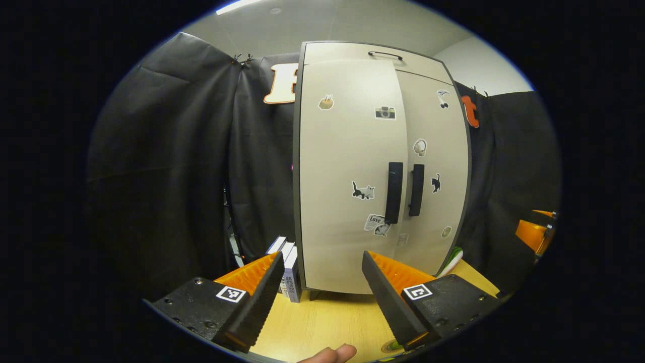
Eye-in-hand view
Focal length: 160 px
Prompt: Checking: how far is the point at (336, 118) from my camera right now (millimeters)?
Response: It's roughly 301 millimeters from the lens.

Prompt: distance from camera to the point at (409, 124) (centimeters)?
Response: About 31.4 centimeters from the camera.

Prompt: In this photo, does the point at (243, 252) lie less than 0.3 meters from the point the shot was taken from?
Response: nope

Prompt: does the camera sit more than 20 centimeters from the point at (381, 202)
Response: yep

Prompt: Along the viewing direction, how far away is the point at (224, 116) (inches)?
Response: The camera is 23.0 inches from the point at (224, 116).

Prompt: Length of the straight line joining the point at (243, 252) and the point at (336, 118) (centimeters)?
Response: Roughly 87.1 centimeters.

